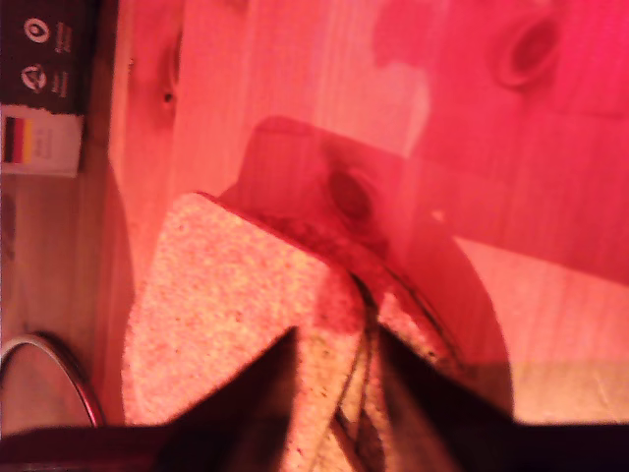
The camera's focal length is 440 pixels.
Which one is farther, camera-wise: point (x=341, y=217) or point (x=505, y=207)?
point (x=341, y=217)
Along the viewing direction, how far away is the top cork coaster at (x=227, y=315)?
0.168 meters
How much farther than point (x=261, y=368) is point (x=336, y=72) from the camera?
0.093 meters
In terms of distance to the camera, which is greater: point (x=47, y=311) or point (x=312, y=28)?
point (x=47, y=311)
